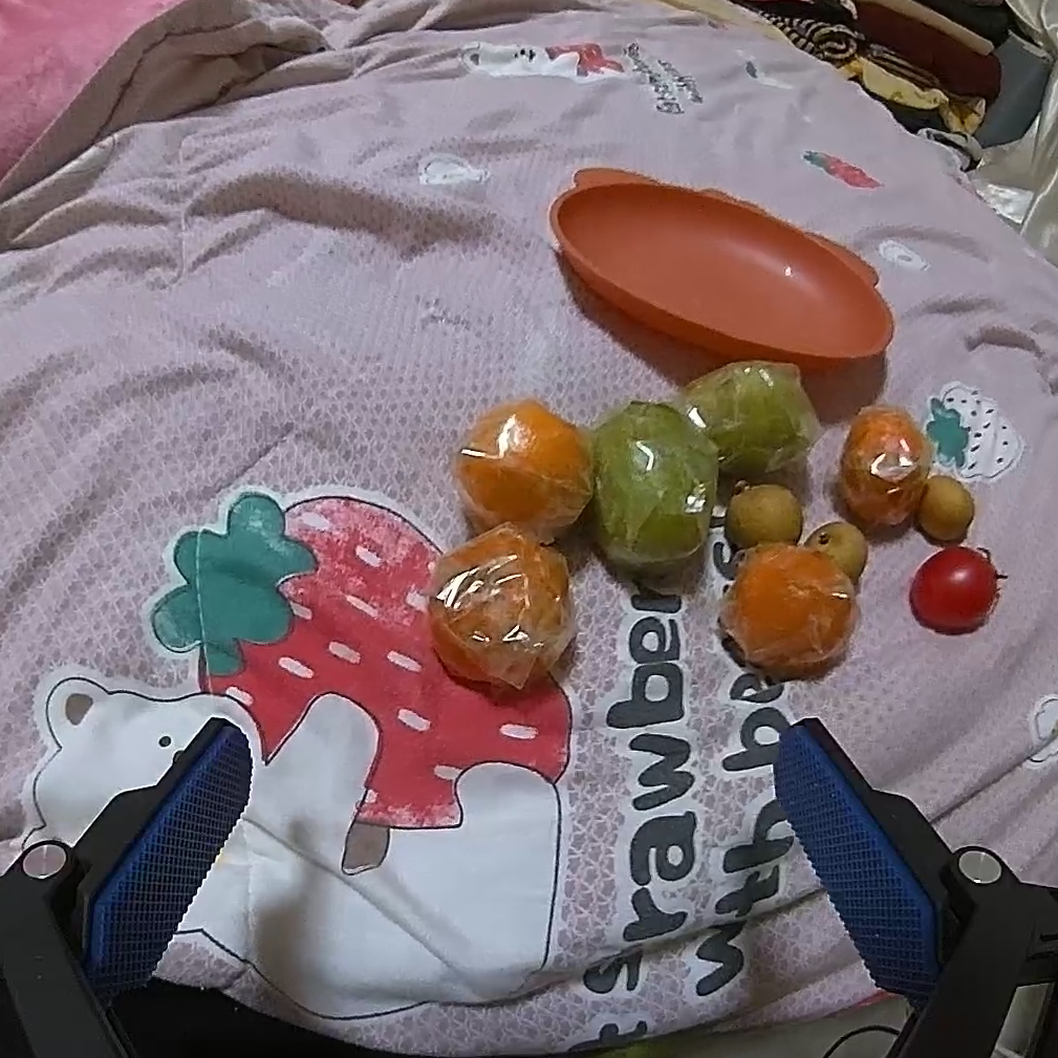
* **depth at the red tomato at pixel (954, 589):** 7 inches
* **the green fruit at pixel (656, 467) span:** 2 inches
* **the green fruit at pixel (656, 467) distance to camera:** 7 inches
